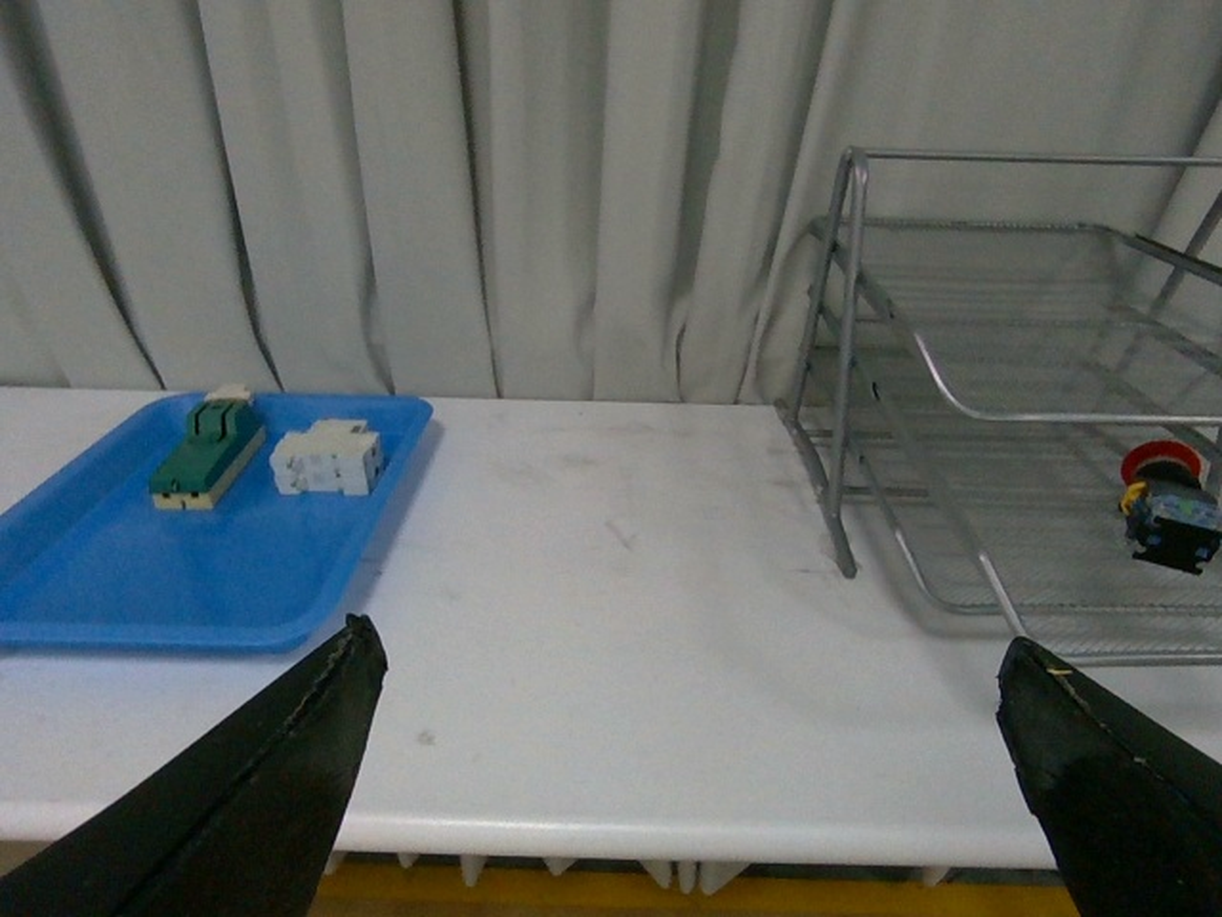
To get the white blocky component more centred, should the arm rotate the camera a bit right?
no
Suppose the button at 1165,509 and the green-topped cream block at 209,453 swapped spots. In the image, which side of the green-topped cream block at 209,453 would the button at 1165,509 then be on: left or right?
left
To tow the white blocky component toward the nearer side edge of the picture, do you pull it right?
no
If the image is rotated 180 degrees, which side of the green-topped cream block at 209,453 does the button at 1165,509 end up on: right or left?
left
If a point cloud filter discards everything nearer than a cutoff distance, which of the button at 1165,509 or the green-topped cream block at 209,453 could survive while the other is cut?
the green-topped cream block
